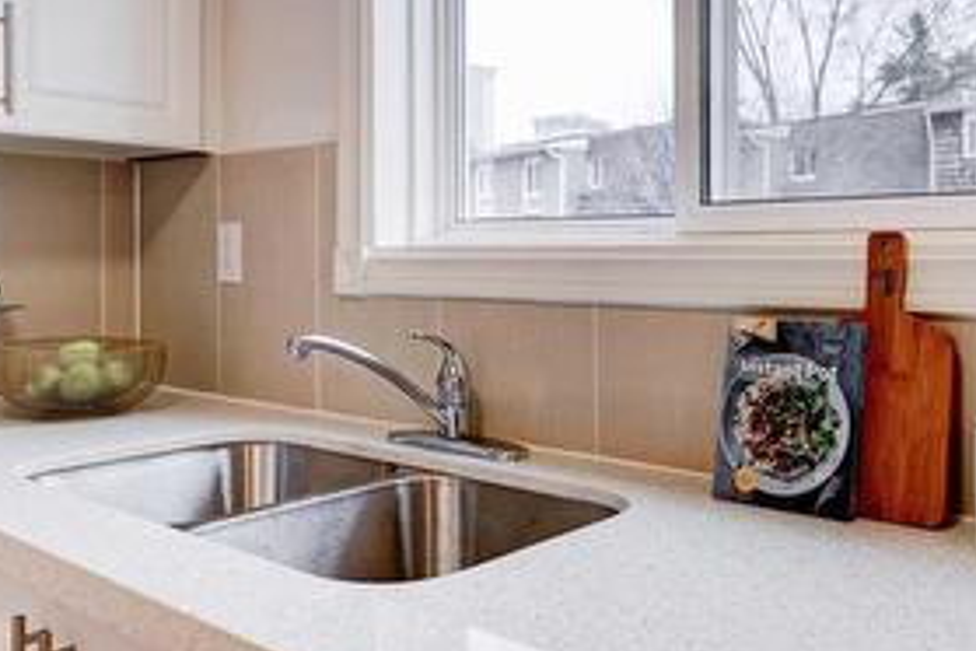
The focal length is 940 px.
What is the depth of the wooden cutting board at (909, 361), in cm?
93.9
